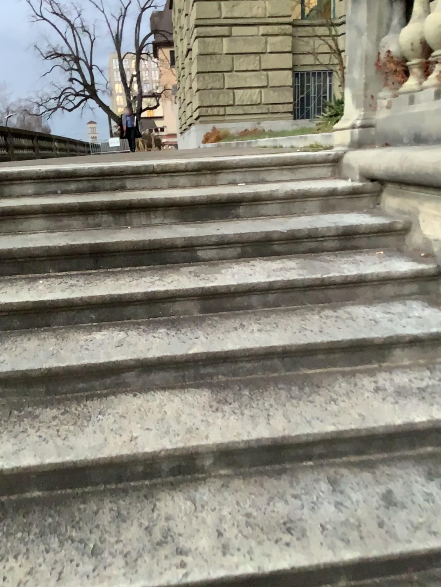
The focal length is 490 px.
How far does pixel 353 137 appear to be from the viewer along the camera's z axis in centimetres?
304

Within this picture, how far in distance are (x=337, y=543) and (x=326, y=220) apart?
1.44 meters

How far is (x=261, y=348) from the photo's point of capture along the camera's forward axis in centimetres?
172

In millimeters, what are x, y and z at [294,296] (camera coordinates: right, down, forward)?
(317, 37, 2070)

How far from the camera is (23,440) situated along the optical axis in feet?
4.79

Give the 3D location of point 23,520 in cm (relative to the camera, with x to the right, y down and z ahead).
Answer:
(-54, 64, 133)

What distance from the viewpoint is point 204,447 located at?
1.46 metres

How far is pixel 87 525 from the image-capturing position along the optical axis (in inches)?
51.6

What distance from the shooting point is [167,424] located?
1.49 meters

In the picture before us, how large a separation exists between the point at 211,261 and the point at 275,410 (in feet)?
2.74

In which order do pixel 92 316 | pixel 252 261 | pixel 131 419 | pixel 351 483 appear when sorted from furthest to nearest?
1. pixel 252 261
2. pixel 92 316
3. pixel 131 419
4. pixel 351 483

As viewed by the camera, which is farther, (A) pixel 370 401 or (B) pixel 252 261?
(B) pixel 252 261

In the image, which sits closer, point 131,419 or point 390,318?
point 131,419

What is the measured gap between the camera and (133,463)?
1.47 m

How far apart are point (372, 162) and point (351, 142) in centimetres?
86

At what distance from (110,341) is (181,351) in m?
0.27

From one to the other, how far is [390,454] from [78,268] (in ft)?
4.73

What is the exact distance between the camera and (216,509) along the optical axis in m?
1.34

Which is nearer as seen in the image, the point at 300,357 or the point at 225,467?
the point at 225,467

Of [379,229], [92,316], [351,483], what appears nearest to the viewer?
[351,483]

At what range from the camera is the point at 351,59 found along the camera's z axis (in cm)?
304

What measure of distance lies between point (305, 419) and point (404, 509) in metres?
0.35

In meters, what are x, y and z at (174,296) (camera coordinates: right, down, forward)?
(-0.19, 0.04, 2.07)
